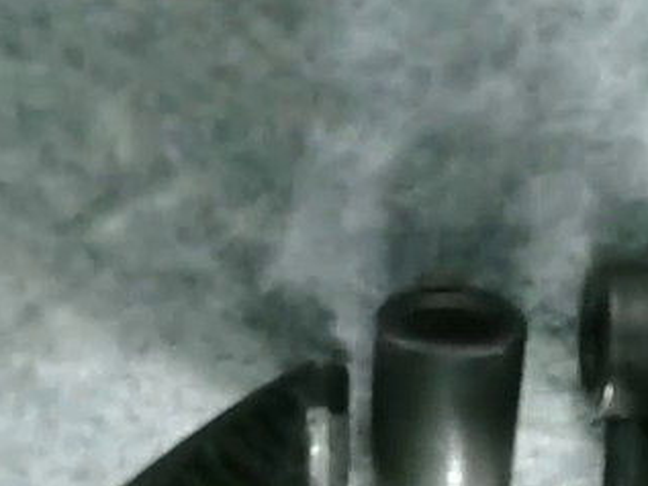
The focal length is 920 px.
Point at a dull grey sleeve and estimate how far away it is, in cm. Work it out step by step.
Pixel: (444, 438)
Edge pixels: (370, 437), (514, 448)
Apparent size = √((514 − 370)² + (448 − 437)²) = 144 px
Physical size ≈ 1.8 cm
Depth = focal length × physical size ÷ apparent size = 920 × 1.8 ÷ 144 = 11.5 cm
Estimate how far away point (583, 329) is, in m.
0.120
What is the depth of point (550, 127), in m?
0.113
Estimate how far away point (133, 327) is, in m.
0.120
